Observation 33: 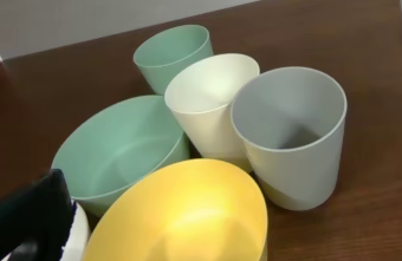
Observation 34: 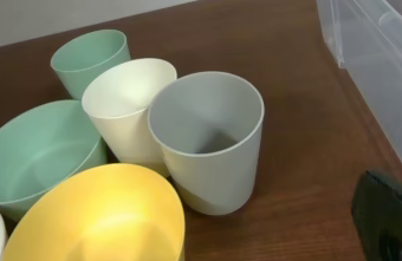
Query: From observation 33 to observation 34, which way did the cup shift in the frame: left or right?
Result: left
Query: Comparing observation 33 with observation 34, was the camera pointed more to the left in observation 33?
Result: yes
